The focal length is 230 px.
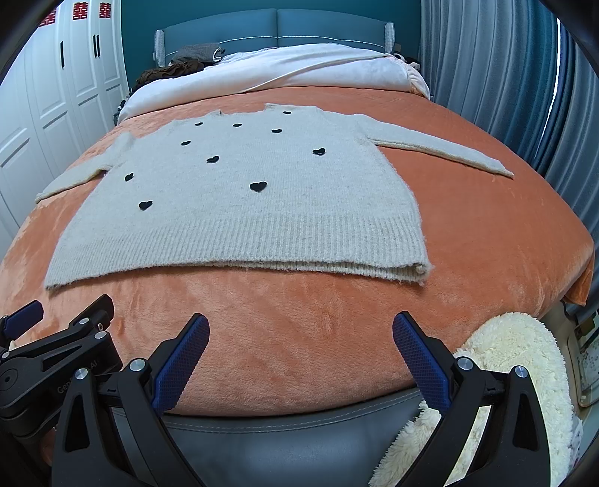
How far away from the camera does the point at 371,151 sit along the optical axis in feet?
1.18

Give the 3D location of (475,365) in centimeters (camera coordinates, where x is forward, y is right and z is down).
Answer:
(6.1, 6.4, 4.1)

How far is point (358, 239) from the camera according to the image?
0.23 metres

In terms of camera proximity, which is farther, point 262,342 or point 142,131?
point 142,131

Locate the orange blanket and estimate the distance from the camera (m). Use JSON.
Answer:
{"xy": [487, 232], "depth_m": 0.248}

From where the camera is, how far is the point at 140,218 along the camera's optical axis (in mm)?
254

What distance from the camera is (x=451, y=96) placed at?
1158 mm

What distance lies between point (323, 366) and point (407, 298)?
0.10m

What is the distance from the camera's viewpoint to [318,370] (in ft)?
0.52

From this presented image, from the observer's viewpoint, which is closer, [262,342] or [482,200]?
[262,342]

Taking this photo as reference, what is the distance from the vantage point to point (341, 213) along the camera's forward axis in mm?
253

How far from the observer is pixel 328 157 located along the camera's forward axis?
0.34 metres

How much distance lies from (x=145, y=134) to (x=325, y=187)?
0.57m

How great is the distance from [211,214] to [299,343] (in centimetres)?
18.0

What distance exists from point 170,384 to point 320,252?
0.570ft

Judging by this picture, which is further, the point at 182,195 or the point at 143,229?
the point at 182,195

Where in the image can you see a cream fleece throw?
[502,360]

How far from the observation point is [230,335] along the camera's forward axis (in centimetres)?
17.3

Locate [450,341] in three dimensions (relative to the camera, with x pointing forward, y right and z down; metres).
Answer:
(0.165, 0.132, 0.077)
